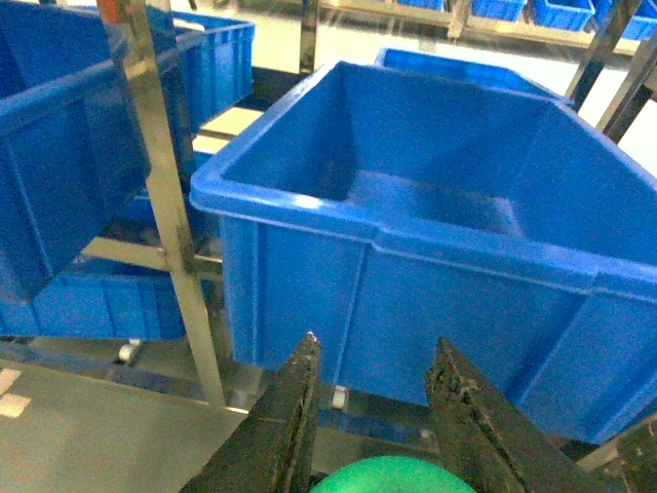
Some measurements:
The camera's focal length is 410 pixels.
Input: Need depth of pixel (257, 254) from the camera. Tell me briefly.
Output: The estimated depth of pixel (257, 254) from the camera is 263 millimetres.
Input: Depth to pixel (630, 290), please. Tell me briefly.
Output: The distance from the camera to pixel (630, 290) is 226 millimetres.
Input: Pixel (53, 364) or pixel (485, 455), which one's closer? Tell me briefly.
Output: Of pixel (485, 455) and pixel (53, 364), the lower depth value goes to pixel (485, 455).
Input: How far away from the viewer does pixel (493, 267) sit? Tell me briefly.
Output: The camera sees pixel (493, 267) at a depth of 226 millimetres.
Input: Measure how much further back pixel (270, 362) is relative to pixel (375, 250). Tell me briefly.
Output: Behind pixel (375, 250), at a greater camera distance, sits pixel (270, 362), by 91 millimetres.
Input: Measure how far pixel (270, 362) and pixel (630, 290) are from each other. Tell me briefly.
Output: The vector from pixel (270, 362) to pixel (630, 290) has a length of 251 millimetres.
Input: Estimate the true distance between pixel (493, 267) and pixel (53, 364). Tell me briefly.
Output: Measured point to point, pixel (493, 267) and pixel (53, 364) are 876 millimetres apart.
